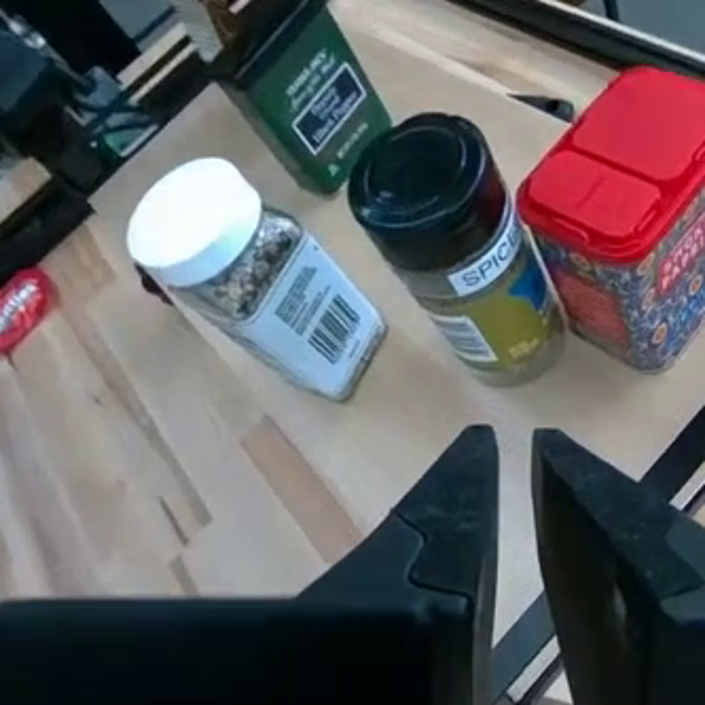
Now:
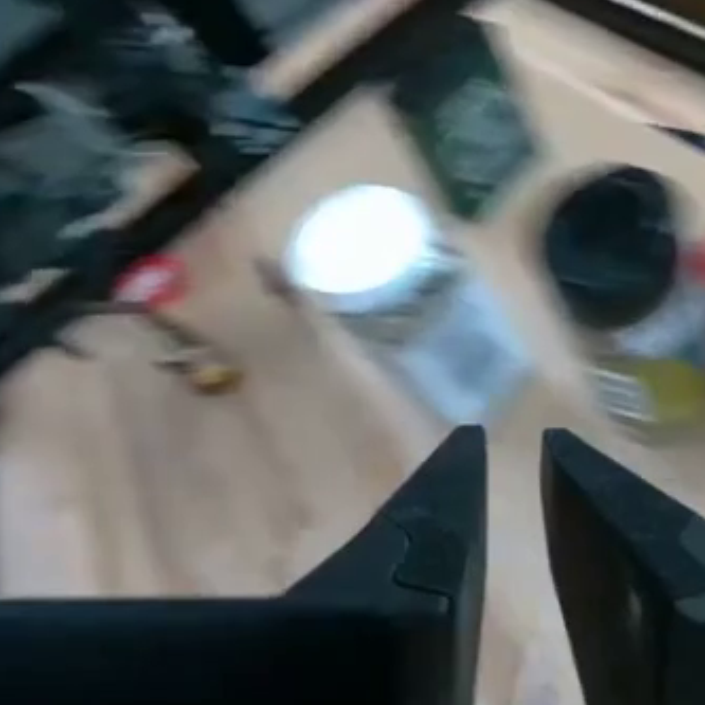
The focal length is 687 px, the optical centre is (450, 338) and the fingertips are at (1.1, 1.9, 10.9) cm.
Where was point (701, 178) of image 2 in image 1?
[535, 131]
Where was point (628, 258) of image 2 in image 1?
[440, 200]
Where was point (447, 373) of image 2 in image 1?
[297, 338]
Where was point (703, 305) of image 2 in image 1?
[521, 241]
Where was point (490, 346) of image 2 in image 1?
[334, 306]
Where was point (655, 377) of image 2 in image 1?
[491, 317]
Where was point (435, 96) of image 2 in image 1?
[284, 73]
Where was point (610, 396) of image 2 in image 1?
[459, 343]
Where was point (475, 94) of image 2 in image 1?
[324, 69]
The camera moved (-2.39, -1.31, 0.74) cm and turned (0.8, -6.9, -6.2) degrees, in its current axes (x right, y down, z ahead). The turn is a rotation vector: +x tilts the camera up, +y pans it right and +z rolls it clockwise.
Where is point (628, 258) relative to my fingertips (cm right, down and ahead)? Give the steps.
In image 1: (440, 200)
Lens distortion: small
Without the rotation = (440, 200) rotated by (-0.8, 6.9, 6.2) degrees = (537, 213)
Disparity in x = 537 − 628 = -91 px
Pixels from centre = 537 − 450 = 87 px
Depth = (focal length × move right − pixels from centre × move ahead) / disparity = (687 × (-2.39) − 87 × 0.74) / (-91) = (-1641.93 − 64.38) / (-91) = -1706.31 / (-91) = 18.8 cm
Right of the camera = (x − centre x) × depth / focal length = (628 − 450) × 18.8 / 687 = 4.9 cm
Down from the camera = (y − centre y) × depth / focal length = (258 − 338) × 18.8 / 687 = -2.2 cm
From the fingertips = (right, down, depth) − fingertips = (4.9, -2.2, 18.8) − (1.1, 1.9, 10.9) = (3.8, -4.1, 7.9) cm
Is that point where the fingertips would close? no
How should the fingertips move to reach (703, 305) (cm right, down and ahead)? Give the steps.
In image 1: (521, 241)
Lens distortion: small
Without the rotation = (521, 241) rotated by (-0.8, 6.9, 6.2) degrees = (616, 262)
Disparity in x = 616 − 703 = -87 px
Pixels from centre = 616 − 450 = 166 px
Depth = (focal length × move right − pixels from centre × move ahead) / disparity = (687 × (-2.39) − 166 × 0.74) / (-87) = (-1641.93 − 122.84) / (-87) = -1764.77 / (-87) = 20.3 cm
Right of the camera = (x − centre x) × depth / focal length = (703 − 450) × 20.3 / 687 = 7.5 cm
Down from the camera = (y − centre y) × depth / focal length = (305 − 338) × 20.3 / 687 = -1.0 cm
From the fingertips = (right, down, depth) − fingertips = (7.5, -1.0, 20.3) − (1.1, 1.9, 10.9) = (6.4, -2.9, 9.4) cm
Is that point where the fingertips would close? no
